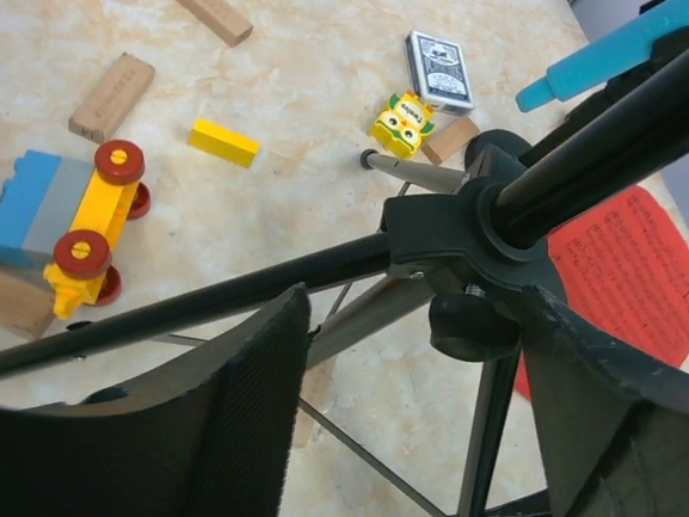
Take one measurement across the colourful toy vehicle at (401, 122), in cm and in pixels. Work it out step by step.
True size ~ 4.7 cm
Opposite edges: (384, 109), (423, 139)
Size in the image = sqrt((423 - 384)**2 + (139 - 109)**2) = 49 px
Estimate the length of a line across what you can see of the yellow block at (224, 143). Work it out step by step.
True size ~ 4.9 cm
Opposite edges: (191, 130), (254, 156)
Size in the image = sqrt((254 - 191)**2 + (156 - 130)**2) = 68 px
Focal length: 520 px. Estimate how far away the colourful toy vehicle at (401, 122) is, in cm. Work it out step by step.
Depth = focal length * true size / size in the image = 520 * 4.7 / 49 = 49.9 cm
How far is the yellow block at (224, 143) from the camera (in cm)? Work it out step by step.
Depth = focal length * true size / size in the image = 520 * 4.9 / 68 = 37.5 cm
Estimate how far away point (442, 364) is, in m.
0.437
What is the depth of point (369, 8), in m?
0.574
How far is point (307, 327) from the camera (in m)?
0.144
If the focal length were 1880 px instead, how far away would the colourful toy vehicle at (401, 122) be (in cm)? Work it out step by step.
Depth = focal length * true size / size in the image = 1880 * 4.7 / 49 = 180.3 cm
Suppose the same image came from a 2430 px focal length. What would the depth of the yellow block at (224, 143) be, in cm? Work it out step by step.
Depth = focal length * true size / size in the image = 2430 * 4.9 / 68 = 175.1 cm
